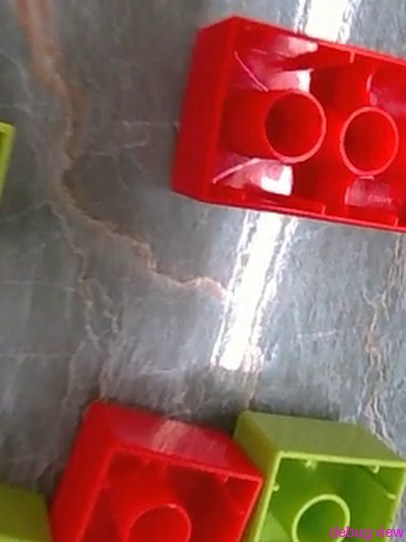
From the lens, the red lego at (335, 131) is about 120mm away.
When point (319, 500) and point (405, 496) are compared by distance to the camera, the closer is point (319, 500).
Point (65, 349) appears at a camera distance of 134mm.
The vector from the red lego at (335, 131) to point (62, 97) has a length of 51mm.
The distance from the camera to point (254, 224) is 141mm.
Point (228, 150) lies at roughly 129mm from the camera.
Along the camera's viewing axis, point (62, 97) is 123mm out.
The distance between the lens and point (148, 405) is 142mm.
